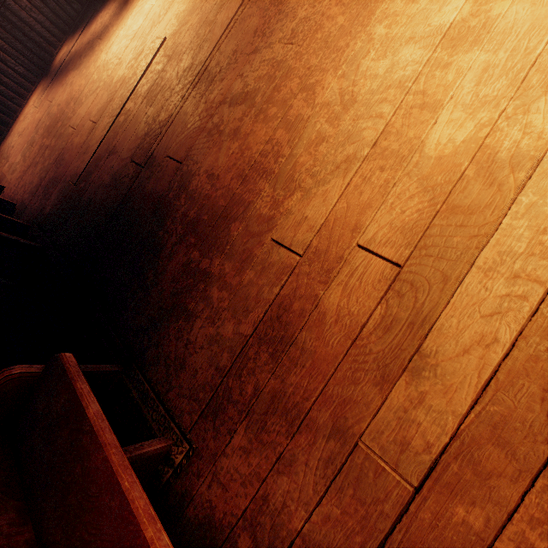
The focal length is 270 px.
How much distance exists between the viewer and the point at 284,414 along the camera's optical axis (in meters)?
1.35

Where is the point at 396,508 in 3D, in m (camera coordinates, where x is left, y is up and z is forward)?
(-0.48, -0.91, 1.06)

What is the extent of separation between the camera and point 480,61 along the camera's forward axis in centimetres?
141

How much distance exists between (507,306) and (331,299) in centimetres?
70

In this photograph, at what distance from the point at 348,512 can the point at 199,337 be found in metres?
1.14

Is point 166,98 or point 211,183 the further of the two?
point 166,98

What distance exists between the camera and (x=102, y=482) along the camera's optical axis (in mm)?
1089

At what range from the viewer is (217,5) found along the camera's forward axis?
2834 millimetres

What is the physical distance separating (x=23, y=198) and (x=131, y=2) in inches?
129

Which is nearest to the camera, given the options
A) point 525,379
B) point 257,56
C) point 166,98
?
point 525,379

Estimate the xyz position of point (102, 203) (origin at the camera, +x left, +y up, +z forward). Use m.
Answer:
(1.73, 0.71, 2.76)

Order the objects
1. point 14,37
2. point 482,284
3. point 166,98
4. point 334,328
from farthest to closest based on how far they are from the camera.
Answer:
point 14,37 > point 166,98 > point 334,328 > point 482,284

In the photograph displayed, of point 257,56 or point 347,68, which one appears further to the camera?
point 257,56

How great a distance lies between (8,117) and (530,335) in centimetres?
768

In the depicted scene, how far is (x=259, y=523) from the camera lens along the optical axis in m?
1.27

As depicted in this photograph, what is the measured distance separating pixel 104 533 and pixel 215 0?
4.27m

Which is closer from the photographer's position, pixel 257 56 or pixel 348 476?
pixel 348 476

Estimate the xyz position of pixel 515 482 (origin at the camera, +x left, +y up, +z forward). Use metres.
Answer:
(-0.83, -0.71, 0.94)

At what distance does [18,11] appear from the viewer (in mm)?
4531

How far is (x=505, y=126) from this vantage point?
49.9 inches

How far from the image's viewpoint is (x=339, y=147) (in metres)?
1.65

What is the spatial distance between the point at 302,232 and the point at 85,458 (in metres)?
1.48

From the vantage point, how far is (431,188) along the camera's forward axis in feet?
4.39
